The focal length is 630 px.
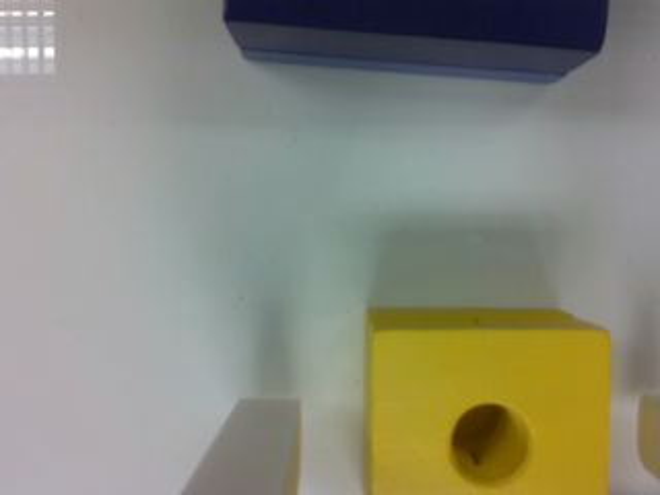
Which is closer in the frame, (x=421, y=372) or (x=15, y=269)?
(x=421, y=372)

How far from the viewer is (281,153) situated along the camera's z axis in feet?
0.530

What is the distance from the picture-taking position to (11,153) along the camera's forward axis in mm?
161

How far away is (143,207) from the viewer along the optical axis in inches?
6.38

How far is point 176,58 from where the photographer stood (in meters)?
0.160

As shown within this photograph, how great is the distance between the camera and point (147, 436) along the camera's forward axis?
0.541 feet

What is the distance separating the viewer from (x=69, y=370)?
0.538 ft

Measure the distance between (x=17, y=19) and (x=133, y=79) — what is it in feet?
0.106

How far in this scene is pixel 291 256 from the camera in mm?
163

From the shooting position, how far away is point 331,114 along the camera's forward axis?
0.161m

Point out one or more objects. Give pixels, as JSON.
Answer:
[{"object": "yellow block", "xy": [485, 405]}]

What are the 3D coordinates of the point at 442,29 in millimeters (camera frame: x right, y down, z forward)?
(23, -45, 133)

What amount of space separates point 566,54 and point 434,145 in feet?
0.125

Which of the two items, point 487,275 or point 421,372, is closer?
point 421,372

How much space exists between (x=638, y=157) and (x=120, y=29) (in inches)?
5.31

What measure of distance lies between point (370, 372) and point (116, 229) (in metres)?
0.074

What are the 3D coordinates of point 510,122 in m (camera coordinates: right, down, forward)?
(0.046, -0.031, 0.162)

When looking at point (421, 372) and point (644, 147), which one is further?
point (644, 147)
